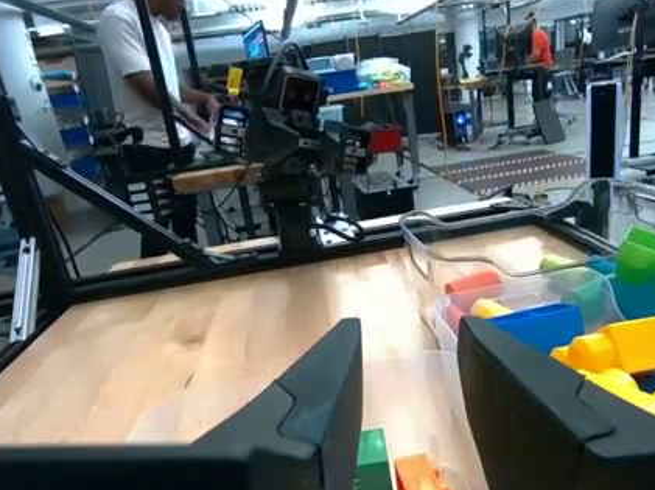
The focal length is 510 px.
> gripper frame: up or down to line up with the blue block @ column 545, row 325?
Down.
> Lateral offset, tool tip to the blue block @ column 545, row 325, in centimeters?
13 cm to the right.
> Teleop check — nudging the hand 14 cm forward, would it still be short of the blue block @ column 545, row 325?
Yes.
